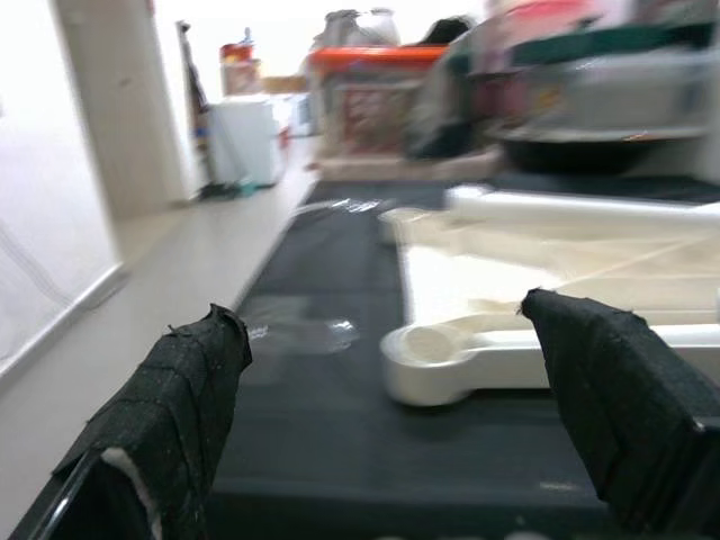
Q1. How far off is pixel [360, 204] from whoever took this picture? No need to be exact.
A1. Roughly 0.83 m.

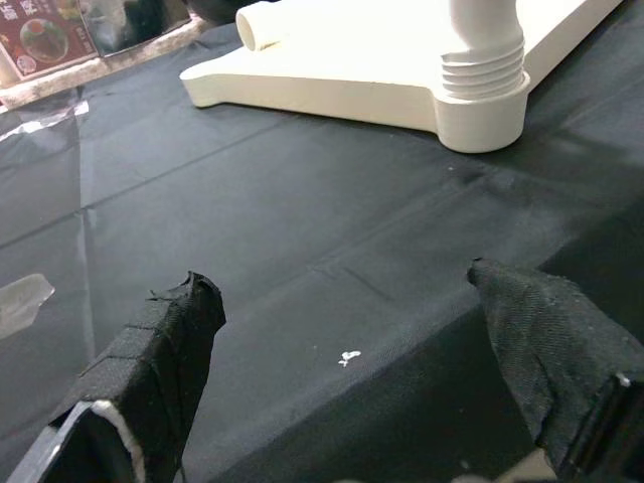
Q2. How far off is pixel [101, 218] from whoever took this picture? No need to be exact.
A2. Roughly 0.30 m.

